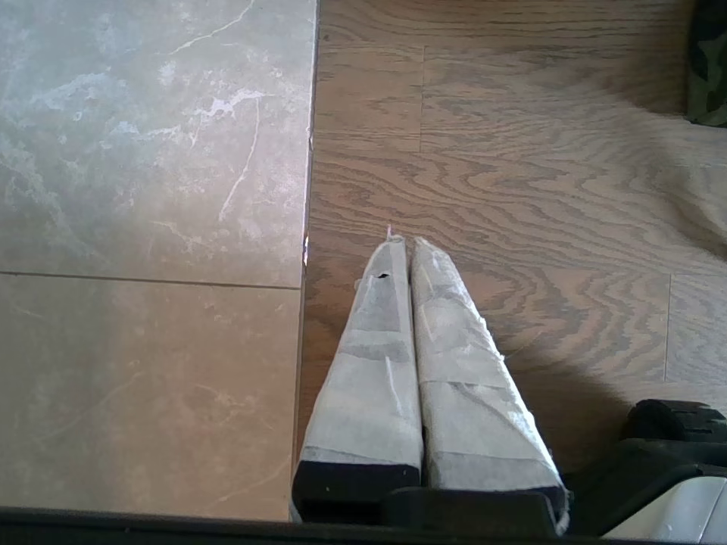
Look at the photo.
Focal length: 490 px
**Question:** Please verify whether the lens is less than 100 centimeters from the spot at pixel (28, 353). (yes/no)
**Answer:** Yes.

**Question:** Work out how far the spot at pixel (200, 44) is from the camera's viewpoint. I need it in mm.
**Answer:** About 586 millimeters.

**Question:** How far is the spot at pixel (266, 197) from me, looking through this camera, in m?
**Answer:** About 0.582 meters.

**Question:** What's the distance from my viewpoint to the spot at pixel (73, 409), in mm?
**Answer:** About 578 millimeters.

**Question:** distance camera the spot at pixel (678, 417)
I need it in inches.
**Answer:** About 18.9 inches.

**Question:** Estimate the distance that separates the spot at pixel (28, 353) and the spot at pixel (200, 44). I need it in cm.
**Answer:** About 42.5 centimeters.

